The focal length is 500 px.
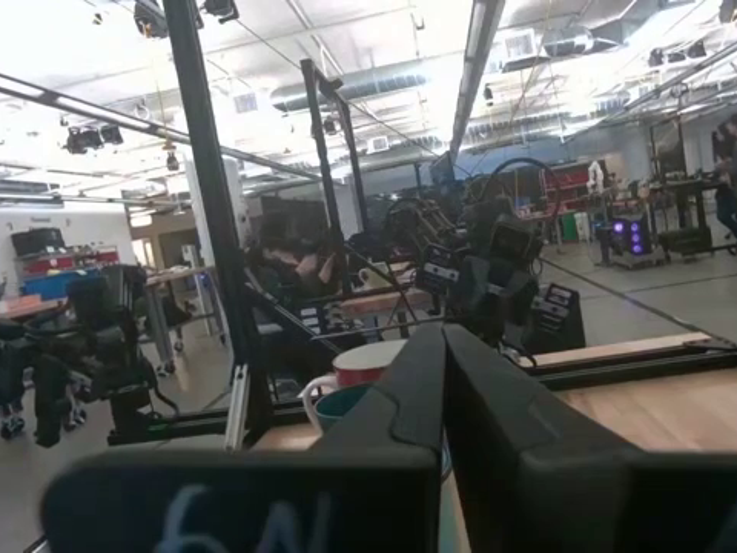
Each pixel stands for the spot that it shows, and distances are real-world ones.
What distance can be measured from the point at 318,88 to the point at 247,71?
2.666 m

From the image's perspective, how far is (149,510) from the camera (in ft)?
0.117

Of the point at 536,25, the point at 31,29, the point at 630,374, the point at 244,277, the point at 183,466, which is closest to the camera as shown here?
the point at 183,466

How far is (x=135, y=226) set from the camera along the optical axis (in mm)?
5010

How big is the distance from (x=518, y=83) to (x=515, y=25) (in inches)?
21.68

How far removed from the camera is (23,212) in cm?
446.5

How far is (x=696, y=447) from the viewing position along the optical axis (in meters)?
0.508

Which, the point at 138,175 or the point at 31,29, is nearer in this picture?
the point at 31,29

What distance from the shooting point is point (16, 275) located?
4.285 metres

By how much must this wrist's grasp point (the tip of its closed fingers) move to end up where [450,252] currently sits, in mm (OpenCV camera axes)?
(83, -47, 485)

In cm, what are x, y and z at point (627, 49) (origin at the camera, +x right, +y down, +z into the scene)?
(264.0, -231.0, 493.1)

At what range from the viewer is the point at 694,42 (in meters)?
4.842

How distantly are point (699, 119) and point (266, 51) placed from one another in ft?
14.244

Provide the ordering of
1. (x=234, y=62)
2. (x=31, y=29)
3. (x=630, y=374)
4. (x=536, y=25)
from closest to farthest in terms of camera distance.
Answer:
(x=630, y=374) → (x=31, y=29) → (x=234, y=62) → (x=536, y=25)

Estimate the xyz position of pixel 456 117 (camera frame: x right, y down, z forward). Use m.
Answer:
(0.898, -1.611, 5.010)

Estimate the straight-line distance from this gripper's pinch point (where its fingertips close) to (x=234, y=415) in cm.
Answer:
66.7

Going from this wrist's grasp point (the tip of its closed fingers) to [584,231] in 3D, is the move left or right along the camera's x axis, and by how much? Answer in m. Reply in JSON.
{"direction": "right", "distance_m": 2.268}

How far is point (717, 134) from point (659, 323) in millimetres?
2661

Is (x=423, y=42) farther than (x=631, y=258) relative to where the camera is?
No

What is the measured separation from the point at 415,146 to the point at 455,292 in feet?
15.471

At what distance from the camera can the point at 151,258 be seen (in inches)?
197.85

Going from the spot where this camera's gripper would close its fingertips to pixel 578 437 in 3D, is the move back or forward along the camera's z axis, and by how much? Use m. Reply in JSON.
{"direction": "back", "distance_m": 0.047}

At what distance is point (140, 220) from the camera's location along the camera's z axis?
5009mm

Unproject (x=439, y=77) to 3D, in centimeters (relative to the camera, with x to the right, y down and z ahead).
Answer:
(71.9, -199.4, 495.7)

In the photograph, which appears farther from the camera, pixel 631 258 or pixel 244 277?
pixel 631 258

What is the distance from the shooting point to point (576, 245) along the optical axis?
5.237 metres

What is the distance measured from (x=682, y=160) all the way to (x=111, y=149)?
569.2 cm
